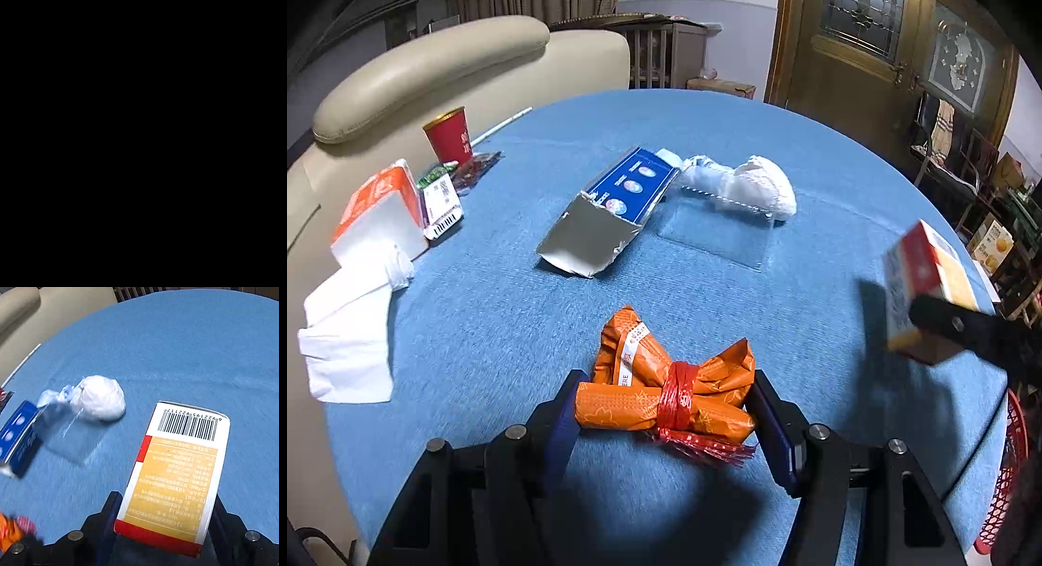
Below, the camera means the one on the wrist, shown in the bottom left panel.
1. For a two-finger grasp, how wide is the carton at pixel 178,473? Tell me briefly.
About 0.041 m across.
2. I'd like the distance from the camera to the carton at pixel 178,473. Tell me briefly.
I'd say 0.094 m.
